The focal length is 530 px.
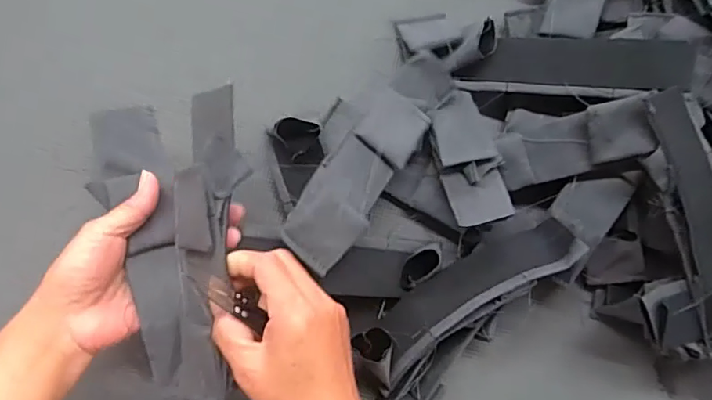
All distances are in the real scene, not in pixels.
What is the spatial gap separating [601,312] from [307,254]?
10.52 inches

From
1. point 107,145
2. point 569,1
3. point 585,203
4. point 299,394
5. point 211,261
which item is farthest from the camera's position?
point 569,1

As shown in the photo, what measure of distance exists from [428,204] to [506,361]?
15.5 cm

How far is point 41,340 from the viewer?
0.311 meters

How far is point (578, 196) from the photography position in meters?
0.428

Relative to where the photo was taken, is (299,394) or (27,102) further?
(27,102)

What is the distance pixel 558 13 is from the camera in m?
0.474

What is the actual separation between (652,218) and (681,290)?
74mm

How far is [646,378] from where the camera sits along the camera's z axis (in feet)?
1.589

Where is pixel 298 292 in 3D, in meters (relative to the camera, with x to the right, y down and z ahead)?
(-0.032, 0.051, 0.295)

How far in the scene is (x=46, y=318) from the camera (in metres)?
0.315

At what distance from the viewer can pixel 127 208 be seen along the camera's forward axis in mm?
345

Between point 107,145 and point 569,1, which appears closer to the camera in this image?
point 107,145

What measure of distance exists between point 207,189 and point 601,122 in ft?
0.948

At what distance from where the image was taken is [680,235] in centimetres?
38.8

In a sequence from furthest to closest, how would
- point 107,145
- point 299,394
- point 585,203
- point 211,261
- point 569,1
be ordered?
point 569,1, point 585,203, point 107,145, point 211,261, point 299,394

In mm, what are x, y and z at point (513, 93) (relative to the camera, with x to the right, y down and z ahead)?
(132, -89, 452)

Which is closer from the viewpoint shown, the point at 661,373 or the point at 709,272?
the point at 709,272

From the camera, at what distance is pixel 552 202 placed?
44.3cm

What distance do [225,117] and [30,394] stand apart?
19.7 cm

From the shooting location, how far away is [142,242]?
0.355 metres

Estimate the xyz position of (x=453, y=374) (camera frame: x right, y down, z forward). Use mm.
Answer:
(84, 151, 458)

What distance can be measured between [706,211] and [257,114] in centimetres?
34.8
